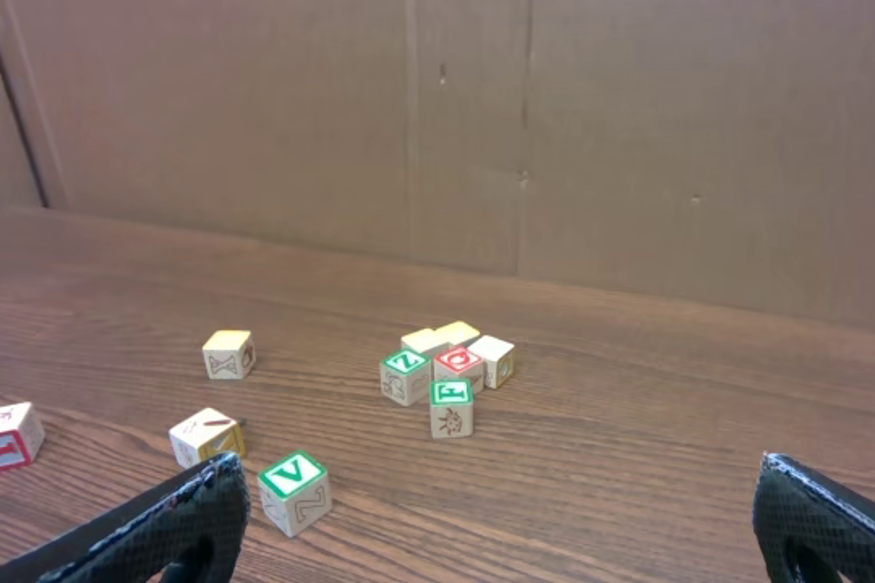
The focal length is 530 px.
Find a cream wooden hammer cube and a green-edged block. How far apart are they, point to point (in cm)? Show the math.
Cream wooden hammer cube: pixel (230, 355), depth ≈ 43.3 cm
Green-edged block: pixel (295, 470), depth ≈ 31.0 cm
Offset across the image ≈ 11.4 cm
Depth offset = 43.3 - 31.0 = 12.3 cm
Total distance = √(offset across the image² + depth offset²) = √(11.4² + 12.3²) = 16.8 cm
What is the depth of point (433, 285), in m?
0.628
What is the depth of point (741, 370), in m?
0.479
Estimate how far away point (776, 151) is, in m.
0.520
